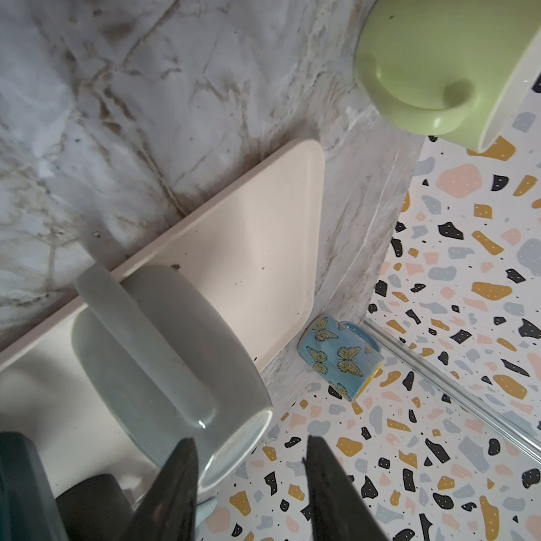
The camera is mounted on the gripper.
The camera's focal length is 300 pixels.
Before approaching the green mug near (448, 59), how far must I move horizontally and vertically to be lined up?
11.2 cm to the right, then 11.6 cm up
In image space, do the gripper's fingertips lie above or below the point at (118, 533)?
above
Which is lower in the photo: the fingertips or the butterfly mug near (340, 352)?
the fingertips
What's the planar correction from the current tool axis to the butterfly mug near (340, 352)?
12.9 cm to the right, then 21.1 cm down
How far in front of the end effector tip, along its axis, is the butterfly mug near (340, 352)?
30.4 cm
